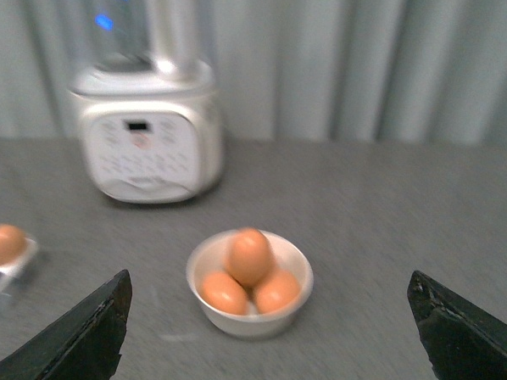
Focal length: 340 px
Please give the horizontal and the vertical move that line up the jaws with the egg at 221,292.
a) right 0.9 inches, down 6.2 inches b) left 0.9 inches, up 6.2 inches c) right 0.9 inches, up 6.2 inches d) left 0.9 inches, down 6.2 inches
d) left 0.9 inches, down 6.2 inches
Along the direction of approach, how far does the egg at 221,292 lie ahead of the tips?
a) 3.2 inches b) 6.0 inches c) 11.2 inches
b) 6.0 inches
